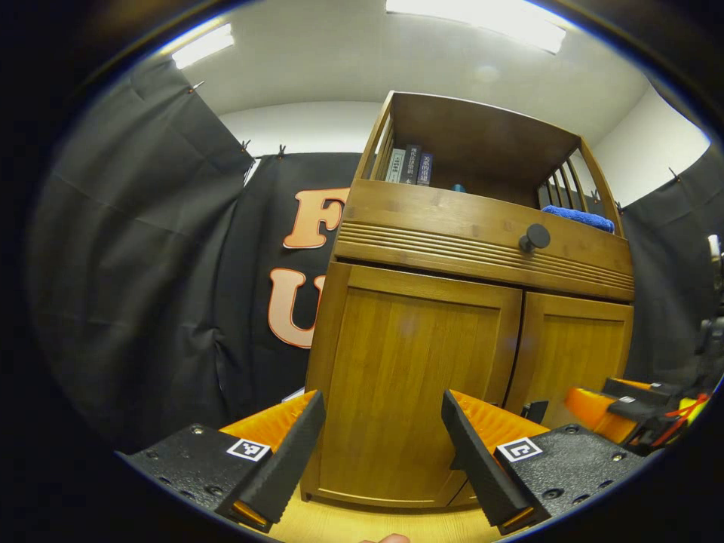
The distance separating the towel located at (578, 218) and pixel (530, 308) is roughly two hundred sixty-three millimetres.
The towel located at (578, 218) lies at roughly three hundred sixteen millimetres from the camera.
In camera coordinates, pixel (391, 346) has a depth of two hundred ninety-one millimetres.
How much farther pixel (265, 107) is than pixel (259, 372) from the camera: eight hundred sixty millimetres.
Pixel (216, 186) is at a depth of eight hundred eighty-four millimetres.
